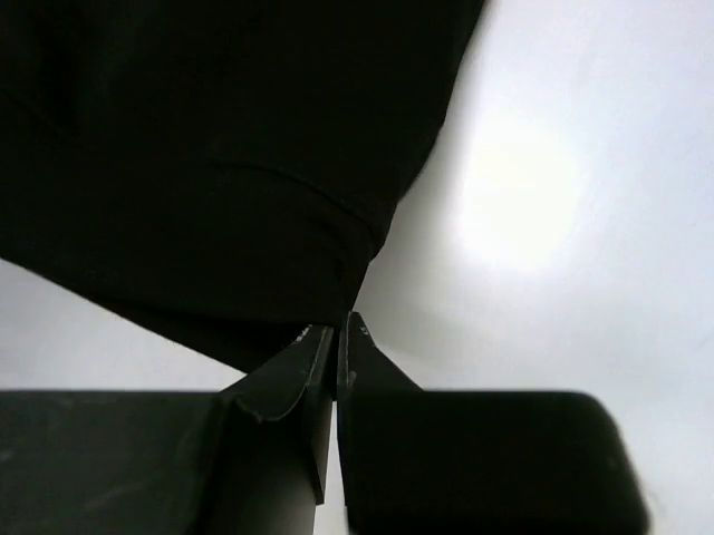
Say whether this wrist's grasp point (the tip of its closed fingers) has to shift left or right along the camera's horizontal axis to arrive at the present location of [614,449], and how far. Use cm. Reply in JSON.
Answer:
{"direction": "right", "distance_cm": 2.6}

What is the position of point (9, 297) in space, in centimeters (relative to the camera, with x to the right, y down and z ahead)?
(-30.0, 2.0, 37.2)

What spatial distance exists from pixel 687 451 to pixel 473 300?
155 mm

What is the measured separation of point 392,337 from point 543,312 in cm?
10.1

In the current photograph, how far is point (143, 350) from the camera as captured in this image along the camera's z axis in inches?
13.47

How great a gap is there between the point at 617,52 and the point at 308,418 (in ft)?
1.06

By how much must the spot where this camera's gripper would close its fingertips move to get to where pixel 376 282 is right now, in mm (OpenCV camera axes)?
(20, -11, 159)

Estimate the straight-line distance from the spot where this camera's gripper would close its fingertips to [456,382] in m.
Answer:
0.17

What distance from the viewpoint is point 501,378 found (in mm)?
286

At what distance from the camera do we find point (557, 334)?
28.2 centimetres

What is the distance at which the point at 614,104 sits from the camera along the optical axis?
0.932 feet

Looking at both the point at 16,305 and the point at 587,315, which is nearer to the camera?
the point at 587,315

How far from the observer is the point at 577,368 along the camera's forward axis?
27.8cm

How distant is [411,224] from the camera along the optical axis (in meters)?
0.31

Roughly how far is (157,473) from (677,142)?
341mm

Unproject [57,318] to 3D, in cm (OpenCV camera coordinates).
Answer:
(-25.1, 3.7, 36.1)

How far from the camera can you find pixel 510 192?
294mm

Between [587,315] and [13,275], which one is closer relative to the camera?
[587,315]

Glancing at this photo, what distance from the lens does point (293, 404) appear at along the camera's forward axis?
73mm

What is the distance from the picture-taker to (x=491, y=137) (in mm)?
299

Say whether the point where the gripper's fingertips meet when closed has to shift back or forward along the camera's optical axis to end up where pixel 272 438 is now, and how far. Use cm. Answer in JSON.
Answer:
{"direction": "back", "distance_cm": 10.0}

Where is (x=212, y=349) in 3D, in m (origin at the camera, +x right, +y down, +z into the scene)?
(-0.059, 0.030, 0.176)

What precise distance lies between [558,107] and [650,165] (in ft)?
0.23

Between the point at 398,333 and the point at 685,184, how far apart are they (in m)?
0.20

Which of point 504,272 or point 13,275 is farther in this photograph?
point 13,275
